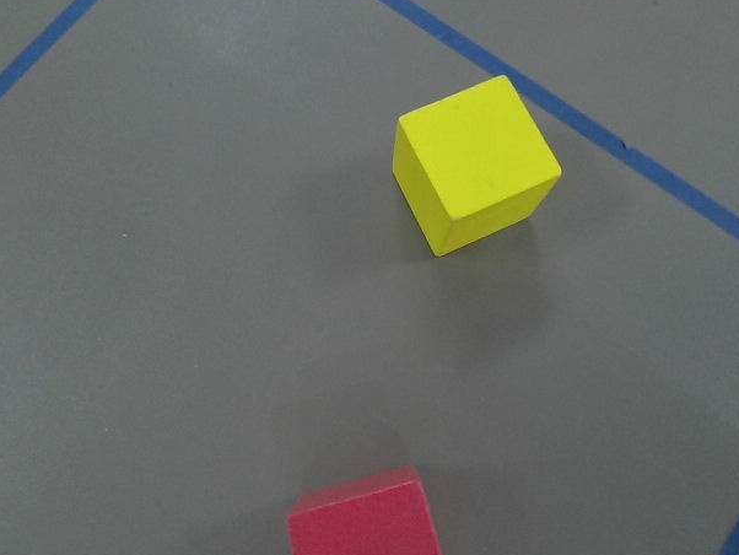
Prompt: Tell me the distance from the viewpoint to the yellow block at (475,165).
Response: 0.23 m

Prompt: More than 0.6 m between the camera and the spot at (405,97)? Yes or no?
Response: No

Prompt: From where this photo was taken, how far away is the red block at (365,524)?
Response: 0.20 m

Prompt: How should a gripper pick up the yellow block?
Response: Grip it by two opposite sides.

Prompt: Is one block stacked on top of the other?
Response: No, they are apart.

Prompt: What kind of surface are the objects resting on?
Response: They are on a flat, grey surface marked with strips of blue tape.

